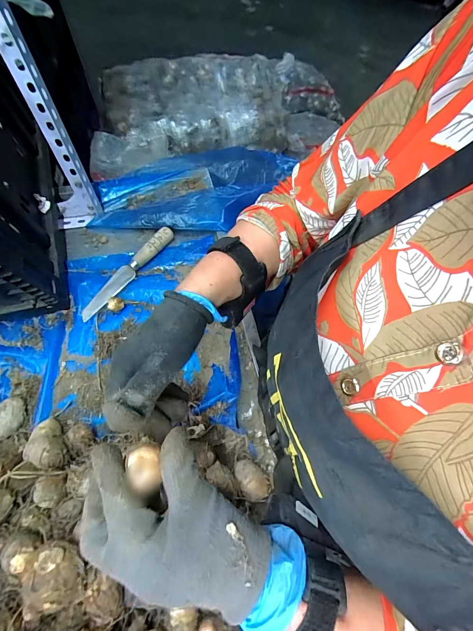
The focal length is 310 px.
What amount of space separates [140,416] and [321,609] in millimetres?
174

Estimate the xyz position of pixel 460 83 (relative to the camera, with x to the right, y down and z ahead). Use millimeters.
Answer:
(113, -118, 149)

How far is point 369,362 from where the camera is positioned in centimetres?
18.8

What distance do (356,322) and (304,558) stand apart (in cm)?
17.3

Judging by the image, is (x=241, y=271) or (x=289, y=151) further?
(x=289, y=151)

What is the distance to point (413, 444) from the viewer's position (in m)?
0.17

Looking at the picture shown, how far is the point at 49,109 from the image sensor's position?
0.41 m

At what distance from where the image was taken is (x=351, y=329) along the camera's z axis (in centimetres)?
20.1

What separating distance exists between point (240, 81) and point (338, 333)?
1.12 metres

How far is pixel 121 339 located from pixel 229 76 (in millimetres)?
1020

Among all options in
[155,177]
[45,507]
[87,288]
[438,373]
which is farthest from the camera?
[155,177]

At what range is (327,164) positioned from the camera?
26.6 centimetres

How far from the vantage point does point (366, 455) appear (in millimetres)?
162

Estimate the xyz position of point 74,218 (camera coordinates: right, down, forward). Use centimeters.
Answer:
(-30.7, -18.6, 59.3)

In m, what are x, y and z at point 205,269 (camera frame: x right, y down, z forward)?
(-0.029, -0.045, 0.295)

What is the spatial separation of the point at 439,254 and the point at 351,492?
14.0cm

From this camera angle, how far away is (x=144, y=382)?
0.24 metres

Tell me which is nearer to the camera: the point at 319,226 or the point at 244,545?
the point at 244,545

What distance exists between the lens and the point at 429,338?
16.3cm

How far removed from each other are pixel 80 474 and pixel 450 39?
483mm

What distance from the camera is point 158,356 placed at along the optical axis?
253 mm

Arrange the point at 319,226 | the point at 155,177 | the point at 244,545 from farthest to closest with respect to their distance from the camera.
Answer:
the point at 155,177 → the point at 319,226 → the point at 244,545

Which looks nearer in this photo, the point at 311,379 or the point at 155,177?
the point at 311,379
